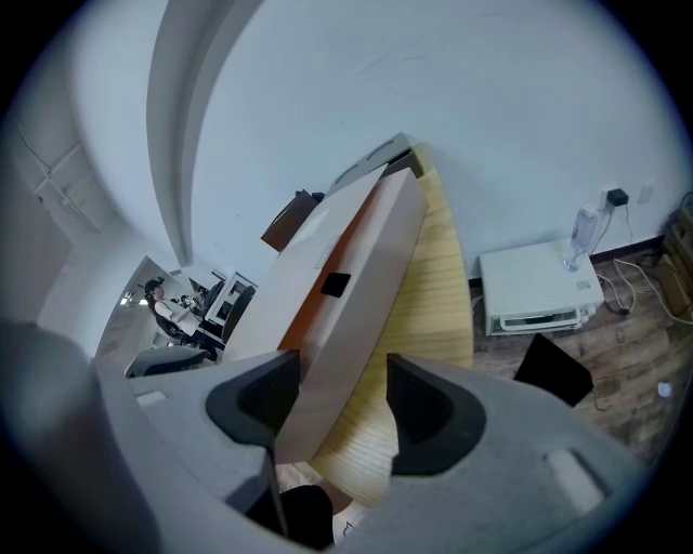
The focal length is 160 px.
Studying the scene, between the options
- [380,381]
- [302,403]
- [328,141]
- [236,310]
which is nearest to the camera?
[302,403]

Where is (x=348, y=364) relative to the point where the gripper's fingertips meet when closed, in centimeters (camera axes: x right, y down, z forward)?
(1.0, 2.1, 1.7)

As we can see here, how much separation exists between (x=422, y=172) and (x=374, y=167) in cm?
9.4

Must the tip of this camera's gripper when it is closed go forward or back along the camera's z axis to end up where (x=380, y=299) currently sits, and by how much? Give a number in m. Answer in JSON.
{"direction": "forward", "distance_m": 0.031}

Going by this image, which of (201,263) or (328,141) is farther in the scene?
(201,263)

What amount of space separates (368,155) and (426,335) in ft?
1.474

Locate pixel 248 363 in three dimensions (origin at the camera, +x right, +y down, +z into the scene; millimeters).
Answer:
(-45, 42, 64)

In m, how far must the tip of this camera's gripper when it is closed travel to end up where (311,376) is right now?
0.027

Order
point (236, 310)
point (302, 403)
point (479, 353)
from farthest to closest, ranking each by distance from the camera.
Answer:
point (236, 310) > point (479, 353) > point (302, 403)

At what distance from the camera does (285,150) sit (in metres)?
0.444

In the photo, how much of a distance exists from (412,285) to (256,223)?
0.903 metres

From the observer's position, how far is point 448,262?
133 mm

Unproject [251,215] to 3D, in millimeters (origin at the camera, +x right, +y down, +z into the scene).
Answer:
(-487, -303, 761)

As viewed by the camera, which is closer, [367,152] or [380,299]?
[380,299]

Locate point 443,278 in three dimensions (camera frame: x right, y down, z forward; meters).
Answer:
(0.085, 0.004, 0.129)

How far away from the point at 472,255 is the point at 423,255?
59.5 cm

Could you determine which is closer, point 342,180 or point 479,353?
point 342,180

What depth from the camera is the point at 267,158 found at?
1.564 feet

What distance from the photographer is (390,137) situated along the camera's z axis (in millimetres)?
347

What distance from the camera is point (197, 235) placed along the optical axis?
1130 mm

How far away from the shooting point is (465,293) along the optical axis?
10.9cm

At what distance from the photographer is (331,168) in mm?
466

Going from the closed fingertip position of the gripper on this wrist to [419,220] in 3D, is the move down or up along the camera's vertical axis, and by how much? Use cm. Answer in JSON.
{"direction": "up", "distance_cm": 11.6}

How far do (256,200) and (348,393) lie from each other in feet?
2.667

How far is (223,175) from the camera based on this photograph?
0.571m

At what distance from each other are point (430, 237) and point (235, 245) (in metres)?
1.298

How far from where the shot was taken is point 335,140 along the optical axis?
388 millimetres
